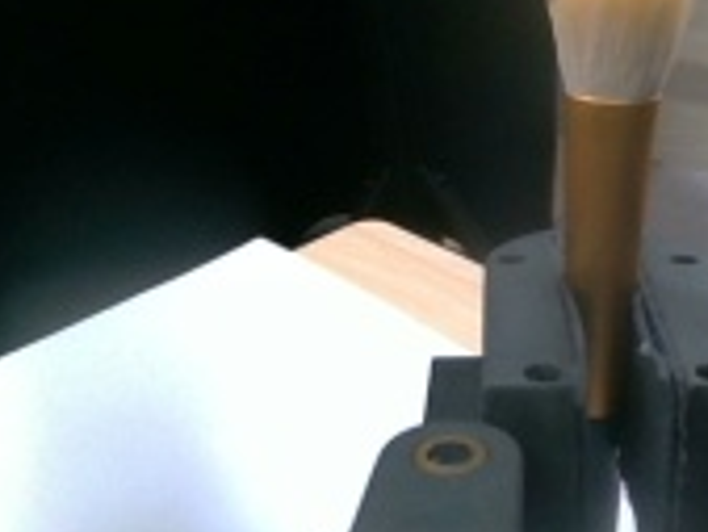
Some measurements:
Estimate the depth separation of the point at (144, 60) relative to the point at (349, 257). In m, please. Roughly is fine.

Roughly 0.8m

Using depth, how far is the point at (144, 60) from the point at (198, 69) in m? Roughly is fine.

Roughly 0.1m

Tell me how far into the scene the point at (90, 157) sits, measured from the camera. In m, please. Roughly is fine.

Roughly 1.5m

